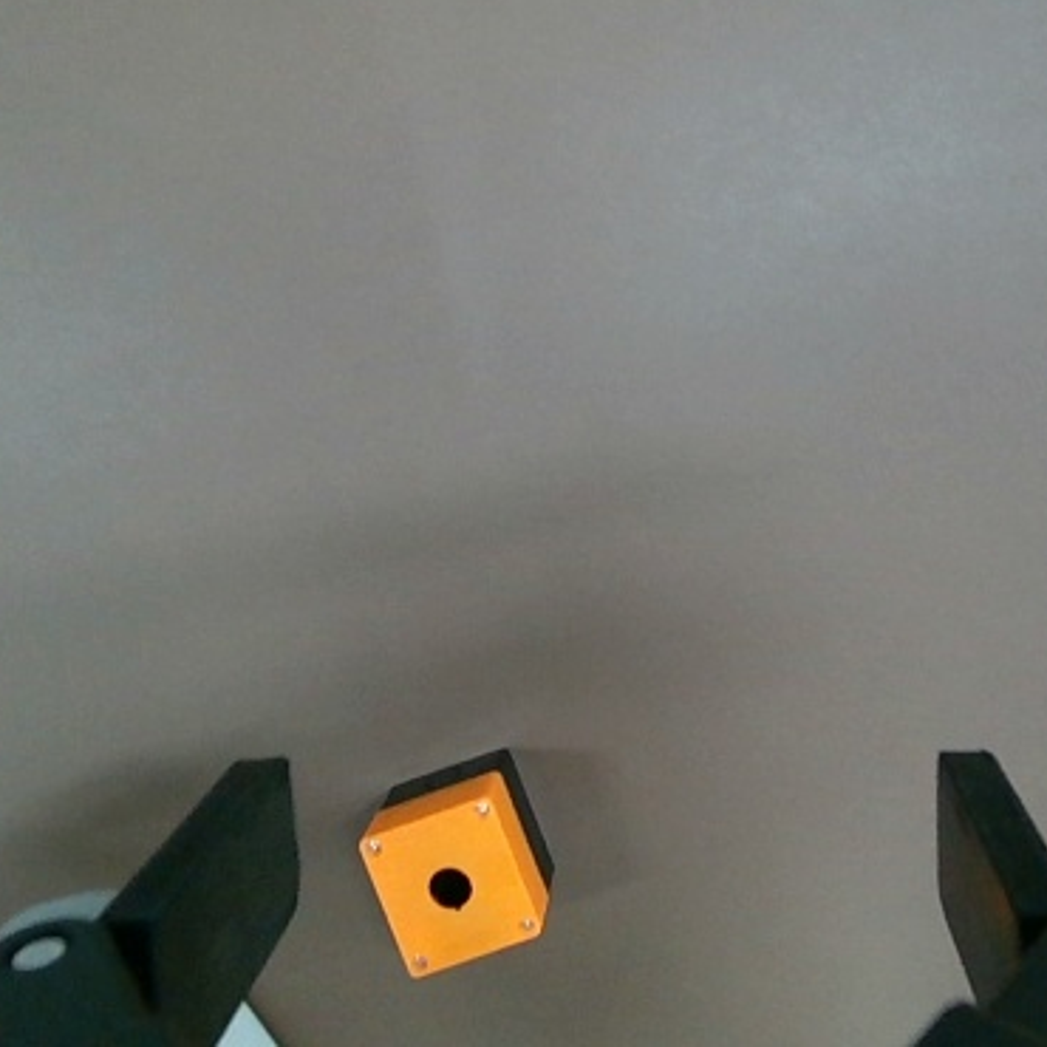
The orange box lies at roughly 21.6 inches from the camera.
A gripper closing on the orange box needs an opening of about 3.2 inches.
